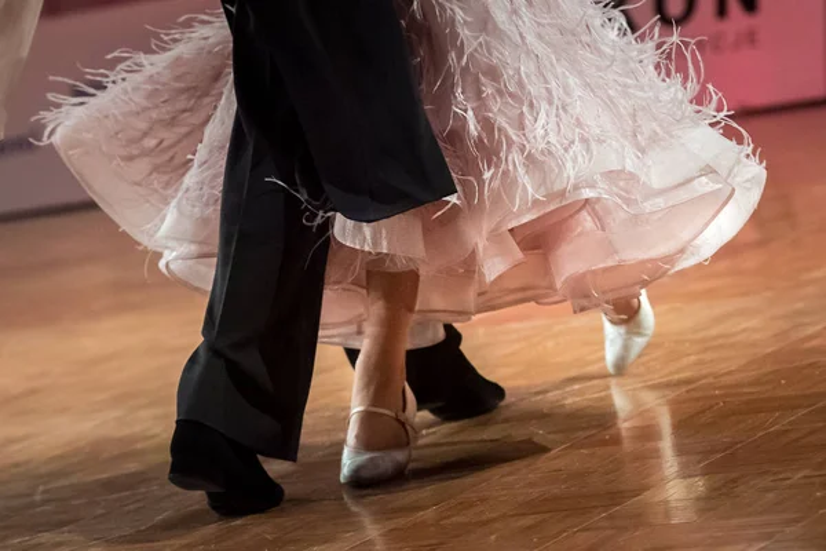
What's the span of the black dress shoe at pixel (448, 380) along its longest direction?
26 centimeters
